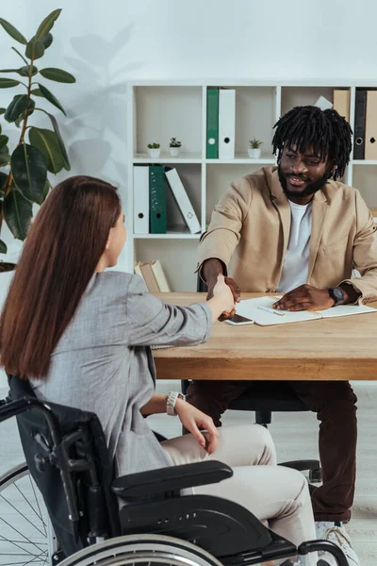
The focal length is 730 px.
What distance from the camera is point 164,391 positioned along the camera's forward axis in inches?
140

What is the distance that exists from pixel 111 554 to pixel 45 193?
2426mm

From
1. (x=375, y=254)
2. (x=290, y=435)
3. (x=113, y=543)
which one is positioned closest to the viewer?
(x=113, y=543)

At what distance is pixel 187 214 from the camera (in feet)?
11.4

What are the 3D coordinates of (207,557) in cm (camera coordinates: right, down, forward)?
(3, 48, 127)

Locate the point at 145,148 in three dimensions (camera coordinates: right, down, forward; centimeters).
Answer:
(-22, -67, 366)

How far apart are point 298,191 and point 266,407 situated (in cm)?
76

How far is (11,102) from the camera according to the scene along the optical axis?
3285 millimetres

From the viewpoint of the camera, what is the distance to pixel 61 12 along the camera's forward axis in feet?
11.5

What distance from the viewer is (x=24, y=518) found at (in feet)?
7.61

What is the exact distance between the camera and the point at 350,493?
2.10 metres

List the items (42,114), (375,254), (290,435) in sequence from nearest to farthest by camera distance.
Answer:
(375,254) → (290,435) → (42,114)

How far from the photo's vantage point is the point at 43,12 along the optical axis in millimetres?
3498

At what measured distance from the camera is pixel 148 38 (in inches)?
138

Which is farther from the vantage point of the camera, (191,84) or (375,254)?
(191,84)

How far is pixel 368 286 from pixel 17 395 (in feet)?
4.01

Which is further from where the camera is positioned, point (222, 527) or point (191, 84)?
point (191, 84)

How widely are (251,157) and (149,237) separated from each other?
2.02 feet

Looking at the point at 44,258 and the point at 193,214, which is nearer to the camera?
the point at 44,258

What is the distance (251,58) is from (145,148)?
673mm

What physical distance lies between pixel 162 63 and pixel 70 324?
2485 mm

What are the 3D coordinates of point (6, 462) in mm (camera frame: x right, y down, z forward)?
(-686, 675, 2742)

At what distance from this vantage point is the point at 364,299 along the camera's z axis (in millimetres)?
2182
